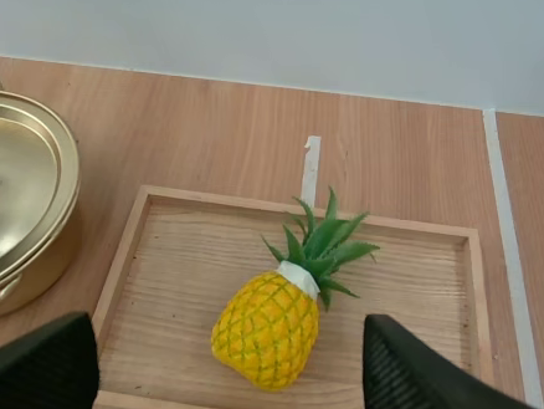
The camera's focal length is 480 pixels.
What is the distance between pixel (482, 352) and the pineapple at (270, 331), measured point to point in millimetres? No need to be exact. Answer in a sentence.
The distance is about 145mm.

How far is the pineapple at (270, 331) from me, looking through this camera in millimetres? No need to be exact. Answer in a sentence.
The pineapple at (270, 331) sits about 272mm away.

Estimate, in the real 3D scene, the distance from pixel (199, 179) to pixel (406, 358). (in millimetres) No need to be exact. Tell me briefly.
~338mm

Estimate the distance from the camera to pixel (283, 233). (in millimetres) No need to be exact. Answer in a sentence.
The camera is 371mm from pixel (283, 233).

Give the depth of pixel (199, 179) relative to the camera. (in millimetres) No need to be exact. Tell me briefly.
409mm, roughly.

